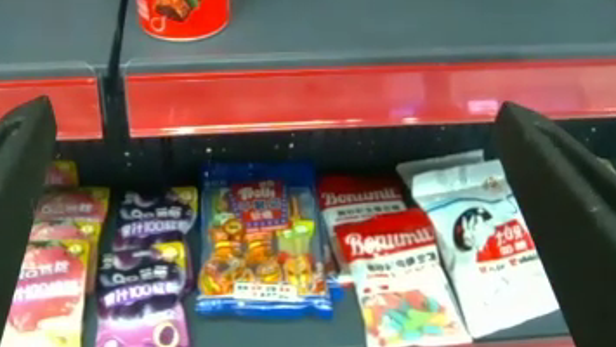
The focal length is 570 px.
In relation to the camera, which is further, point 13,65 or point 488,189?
point 488,189

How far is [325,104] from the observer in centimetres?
37.2

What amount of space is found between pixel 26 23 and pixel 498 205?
2.023ft

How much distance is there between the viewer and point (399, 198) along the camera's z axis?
79.1cm

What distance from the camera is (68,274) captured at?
64.2 cm

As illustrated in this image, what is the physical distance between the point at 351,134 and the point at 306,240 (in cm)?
18.8

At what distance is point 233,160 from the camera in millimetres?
811

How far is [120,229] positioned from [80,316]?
0.439 feet

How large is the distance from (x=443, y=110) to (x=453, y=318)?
0.38 meters

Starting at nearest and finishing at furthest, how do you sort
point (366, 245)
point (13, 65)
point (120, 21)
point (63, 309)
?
point (13, 65)
point (120, 21)
point (63, 309)
point (366, 245)

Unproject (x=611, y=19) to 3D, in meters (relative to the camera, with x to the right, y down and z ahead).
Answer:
(0.216, -0.111, 0.430)

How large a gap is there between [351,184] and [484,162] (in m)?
0.19

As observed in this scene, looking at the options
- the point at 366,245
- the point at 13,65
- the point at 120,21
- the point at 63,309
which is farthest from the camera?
the point at 366,245

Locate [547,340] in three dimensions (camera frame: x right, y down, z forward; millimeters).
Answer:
(281, 198, 723)

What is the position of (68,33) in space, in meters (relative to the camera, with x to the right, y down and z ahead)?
(-0.162, -0.095, 0.366)

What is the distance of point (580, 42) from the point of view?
0.40 meters

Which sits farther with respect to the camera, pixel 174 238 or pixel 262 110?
pixel 174 238

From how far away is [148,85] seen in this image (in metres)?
0.34

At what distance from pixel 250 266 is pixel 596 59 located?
1.410 feet

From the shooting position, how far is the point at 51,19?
1.239 ft

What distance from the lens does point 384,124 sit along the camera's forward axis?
38.7cm

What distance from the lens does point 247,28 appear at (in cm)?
38.7
